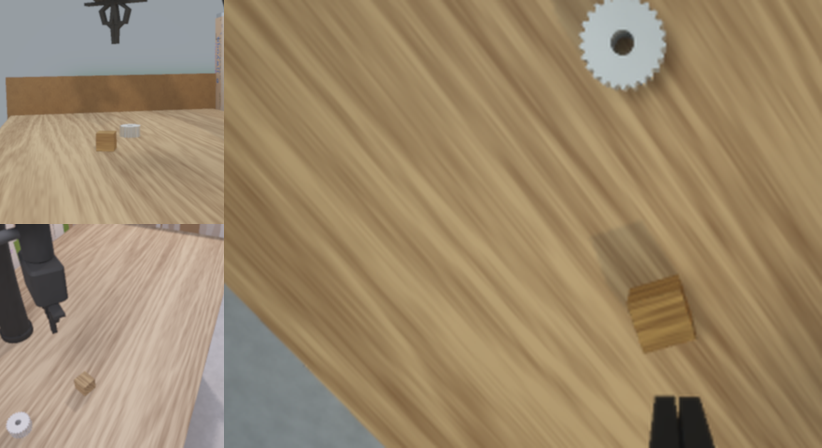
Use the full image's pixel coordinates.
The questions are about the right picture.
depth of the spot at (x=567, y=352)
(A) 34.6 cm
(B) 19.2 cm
A
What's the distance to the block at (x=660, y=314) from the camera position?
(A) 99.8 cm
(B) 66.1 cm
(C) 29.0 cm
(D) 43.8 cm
C
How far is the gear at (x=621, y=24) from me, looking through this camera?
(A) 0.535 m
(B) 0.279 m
B
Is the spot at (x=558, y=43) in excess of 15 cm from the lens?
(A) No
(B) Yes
B
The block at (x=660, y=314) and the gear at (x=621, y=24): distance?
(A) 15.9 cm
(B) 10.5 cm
A
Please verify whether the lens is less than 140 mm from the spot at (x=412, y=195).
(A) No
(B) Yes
A
